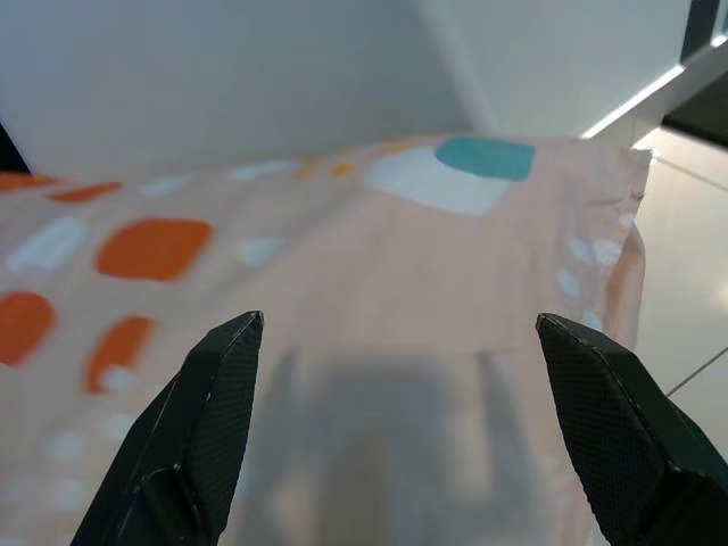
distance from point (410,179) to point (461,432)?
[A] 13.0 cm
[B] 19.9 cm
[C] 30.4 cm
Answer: [A] 13.0 cm
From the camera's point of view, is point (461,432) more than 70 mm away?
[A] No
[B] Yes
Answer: [B] Yes
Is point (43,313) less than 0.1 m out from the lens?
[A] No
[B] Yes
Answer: [A] No
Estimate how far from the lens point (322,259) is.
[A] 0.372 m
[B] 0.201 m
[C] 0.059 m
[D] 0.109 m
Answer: [B] 0.201 m
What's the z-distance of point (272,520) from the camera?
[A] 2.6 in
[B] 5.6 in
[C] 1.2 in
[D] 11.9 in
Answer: [B] 5.6 in
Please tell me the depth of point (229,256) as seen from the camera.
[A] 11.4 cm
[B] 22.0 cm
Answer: [B] 22.0 cm
